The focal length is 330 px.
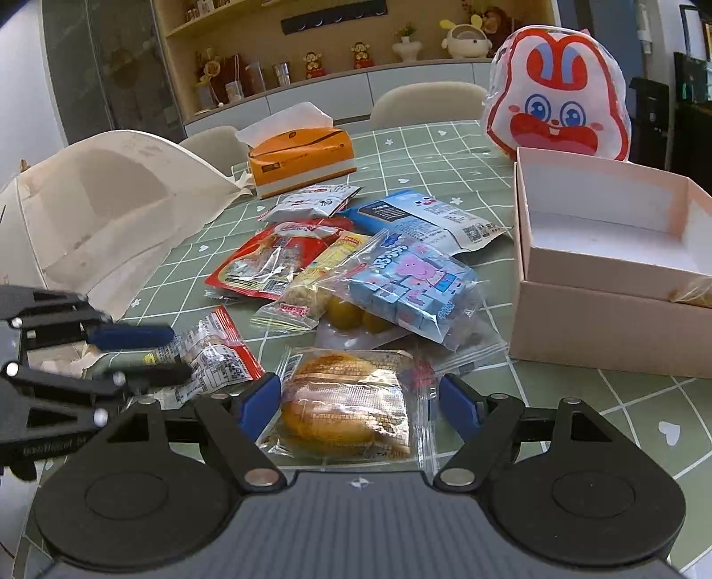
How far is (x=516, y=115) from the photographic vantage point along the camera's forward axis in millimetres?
352

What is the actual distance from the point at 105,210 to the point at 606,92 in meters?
0.751

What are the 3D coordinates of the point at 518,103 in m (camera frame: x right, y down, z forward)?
(0.206, -0.256, 0.342)

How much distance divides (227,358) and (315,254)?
0.126m

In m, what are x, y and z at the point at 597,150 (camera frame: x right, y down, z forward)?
(0.302, -0.191, 0.310)

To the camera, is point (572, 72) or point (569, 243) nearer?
point (569, 243)

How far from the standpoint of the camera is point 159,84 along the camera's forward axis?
112.3cm

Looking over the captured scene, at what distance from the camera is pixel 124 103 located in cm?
113.1

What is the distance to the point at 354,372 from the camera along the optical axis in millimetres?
138

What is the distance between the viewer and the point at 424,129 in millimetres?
546

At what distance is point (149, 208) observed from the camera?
0.451 meters

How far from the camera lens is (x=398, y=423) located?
12.0 centimetres

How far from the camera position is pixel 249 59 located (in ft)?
3.939

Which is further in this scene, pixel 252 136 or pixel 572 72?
pixel 252 136

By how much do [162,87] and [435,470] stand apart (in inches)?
70.05

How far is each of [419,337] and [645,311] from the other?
128 mm

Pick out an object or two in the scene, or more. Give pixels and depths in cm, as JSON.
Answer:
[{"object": "cream tote bag", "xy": [102, 209], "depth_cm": 41.0}, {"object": "open pink box", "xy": [605, 312], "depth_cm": 12.5}, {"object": "small red-edged snack packet", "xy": [214, 355], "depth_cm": 18.0}, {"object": "bread packet", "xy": [351, 400], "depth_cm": 12.7}, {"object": "rabbit-face bag", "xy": [560, 92], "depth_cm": 29.9}, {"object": "blue cartoon-pig candy bag", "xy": [410, 286], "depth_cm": 18.3}]

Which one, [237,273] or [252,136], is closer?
[237,273]
